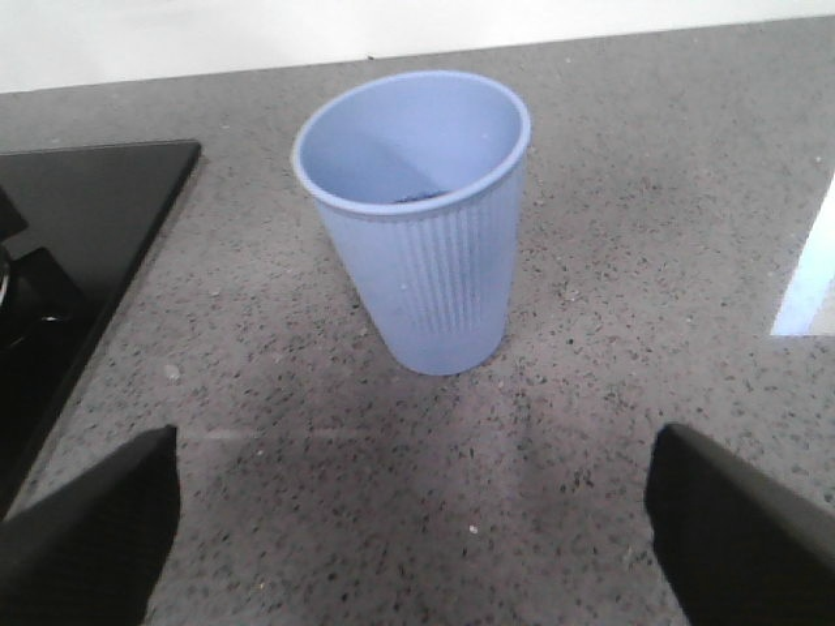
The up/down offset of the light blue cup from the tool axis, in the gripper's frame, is 31 millimeters up.
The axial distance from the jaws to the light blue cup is 170 millimeters.
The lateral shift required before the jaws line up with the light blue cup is 3 millimeters left.
